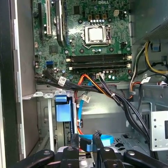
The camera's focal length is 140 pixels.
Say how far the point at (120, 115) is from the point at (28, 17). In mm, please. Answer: 337 mm
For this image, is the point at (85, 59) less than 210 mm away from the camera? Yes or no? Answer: no
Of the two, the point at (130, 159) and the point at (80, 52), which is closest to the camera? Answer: the point at (130, 159)
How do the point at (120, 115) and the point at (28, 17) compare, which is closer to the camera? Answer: the point at (28, 17)
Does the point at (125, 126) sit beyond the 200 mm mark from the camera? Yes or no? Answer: yes
